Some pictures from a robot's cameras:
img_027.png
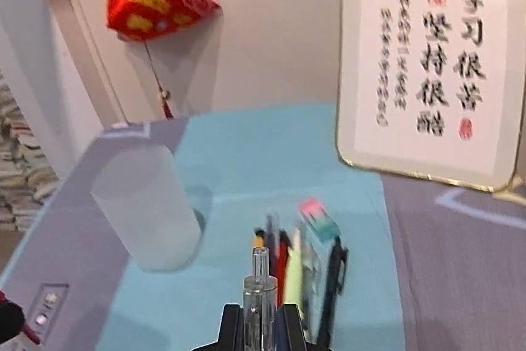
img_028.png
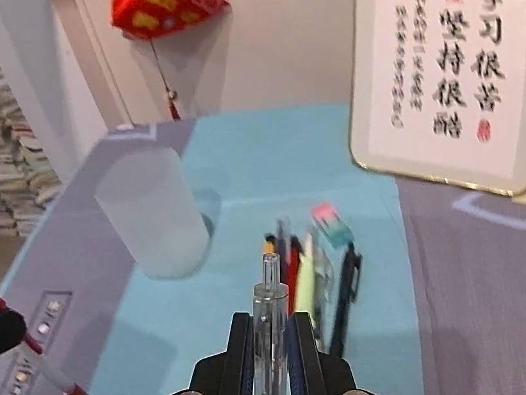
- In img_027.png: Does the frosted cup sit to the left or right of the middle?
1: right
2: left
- 2
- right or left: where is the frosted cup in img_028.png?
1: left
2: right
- 1
